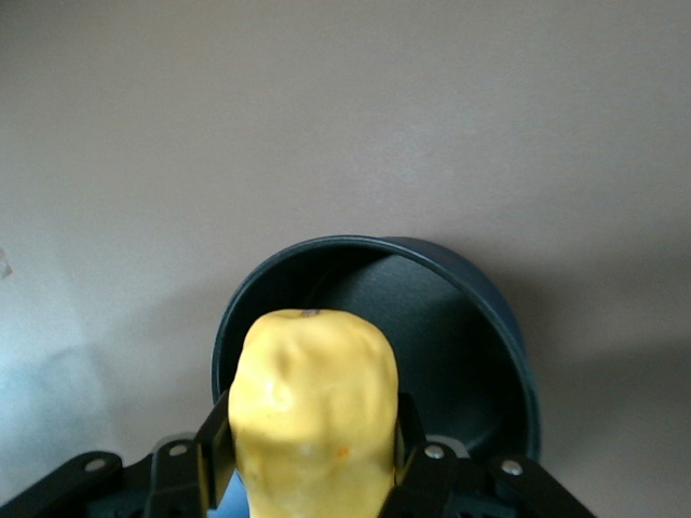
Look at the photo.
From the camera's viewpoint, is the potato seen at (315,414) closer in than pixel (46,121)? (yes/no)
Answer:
Yes
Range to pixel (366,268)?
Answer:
It's 27.3 cm away.
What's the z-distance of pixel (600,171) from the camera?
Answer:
22.6 cm from the camera.
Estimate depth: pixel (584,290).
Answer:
23.5 cm.
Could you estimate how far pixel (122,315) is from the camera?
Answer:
That's 38.7 cm.
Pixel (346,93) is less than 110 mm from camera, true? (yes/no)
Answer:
No
